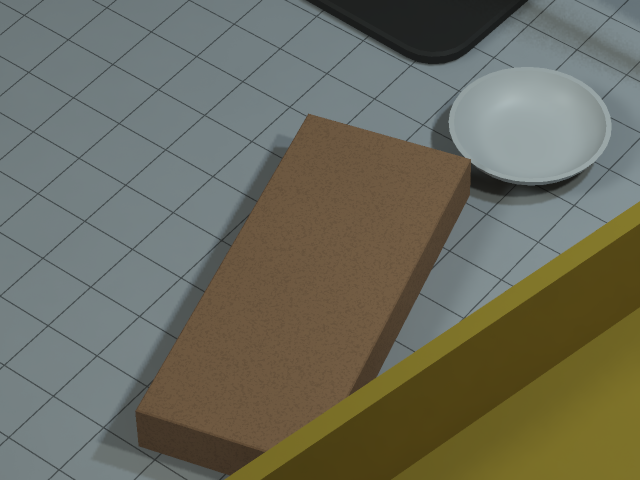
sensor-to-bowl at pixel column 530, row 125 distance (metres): 1.6
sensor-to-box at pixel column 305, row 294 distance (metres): 1.5
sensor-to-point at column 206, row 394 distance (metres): 1.5
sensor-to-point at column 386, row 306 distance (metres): 1.5
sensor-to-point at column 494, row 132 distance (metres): 1.6
